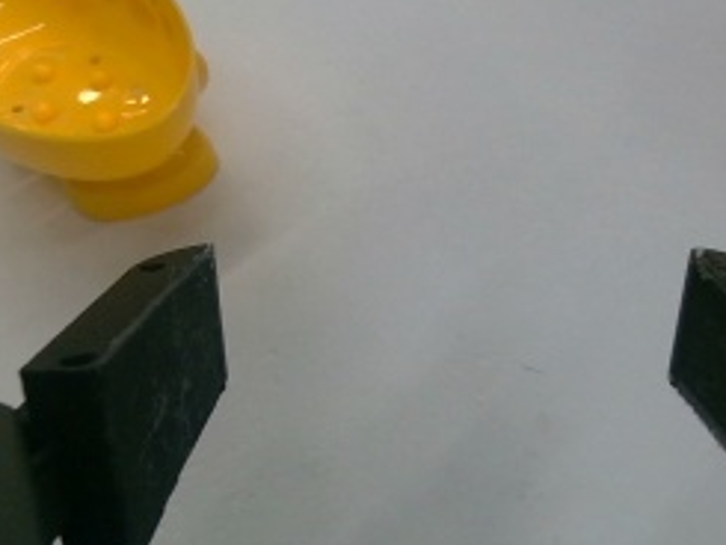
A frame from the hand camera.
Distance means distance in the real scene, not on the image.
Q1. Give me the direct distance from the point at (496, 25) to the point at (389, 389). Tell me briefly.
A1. roughly 0.176 m

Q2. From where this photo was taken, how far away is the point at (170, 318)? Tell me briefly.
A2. Somewhere near 0.092 m.

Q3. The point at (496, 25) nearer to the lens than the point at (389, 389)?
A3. No

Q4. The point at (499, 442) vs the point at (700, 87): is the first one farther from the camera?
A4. No

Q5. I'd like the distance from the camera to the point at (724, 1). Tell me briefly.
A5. Approximately 0.282 m.

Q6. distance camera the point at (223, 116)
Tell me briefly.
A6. Looks like 0.253 m.

